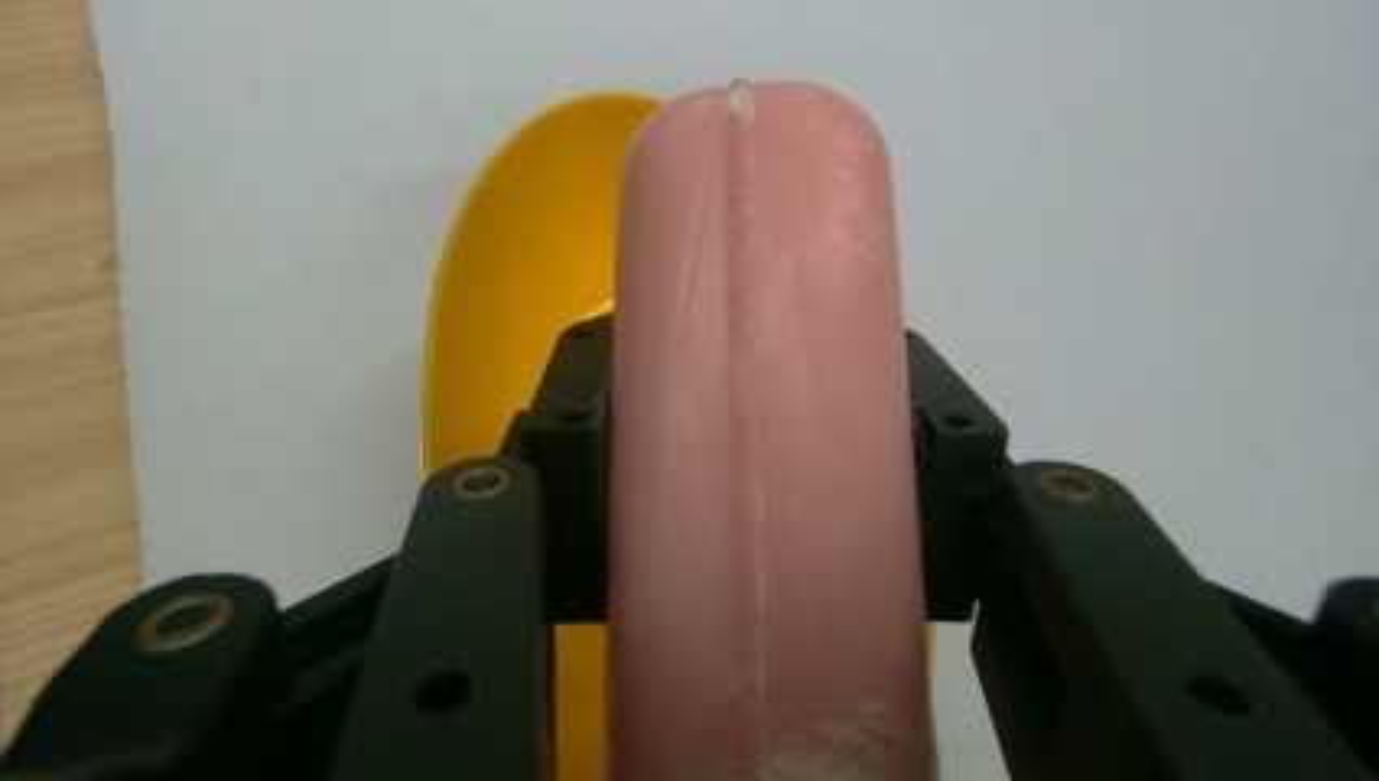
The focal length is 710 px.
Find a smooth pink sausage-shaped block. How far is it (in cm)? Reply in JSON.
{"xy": [769, 675], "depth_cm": 6.6}
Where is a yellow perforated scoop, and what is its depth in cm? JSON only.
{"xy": [525, 274], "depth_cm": 12.8}
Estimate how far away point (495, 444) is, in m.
0.12
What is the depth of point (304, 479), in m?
0.15
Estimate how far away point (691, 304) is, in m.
0.08
